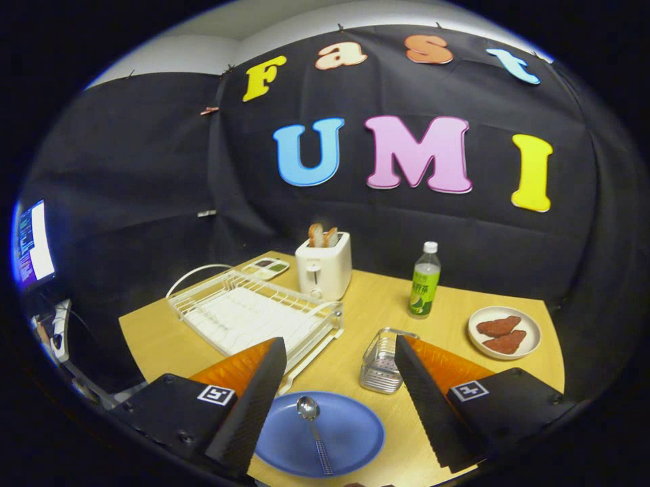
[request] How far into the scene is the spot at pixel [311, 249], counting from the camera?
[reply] 558 millimeters
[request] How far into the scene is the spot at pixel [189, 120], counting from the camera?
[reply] 831 millimeters
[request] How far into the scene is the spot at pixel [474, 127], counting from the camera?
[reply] 477 millimeters
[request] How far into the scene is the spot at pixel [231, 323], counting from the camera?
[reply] 476 millimeters
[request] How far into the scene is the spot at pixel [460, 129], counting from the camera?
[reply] 500 millimeters
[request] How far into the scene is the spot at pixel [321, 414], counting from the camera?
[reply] 241 millimeters
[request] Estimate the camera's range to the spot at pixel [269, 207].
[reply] 934 millimeters
